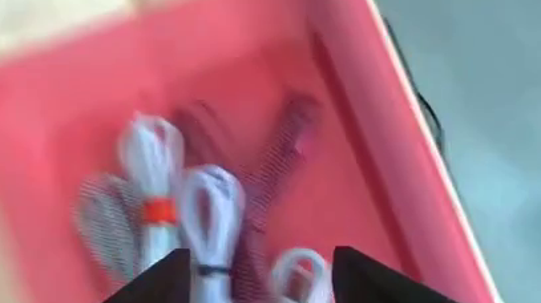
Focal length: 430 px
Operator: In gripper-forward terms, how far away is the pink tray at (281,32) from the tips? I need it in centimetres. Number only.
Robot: 17.5
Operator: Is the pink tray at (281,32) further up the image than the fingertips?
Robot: yes
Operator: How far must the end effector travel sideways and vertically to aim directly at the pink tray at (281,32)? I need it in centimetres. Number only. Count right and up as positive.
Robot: +2.3, +5.4
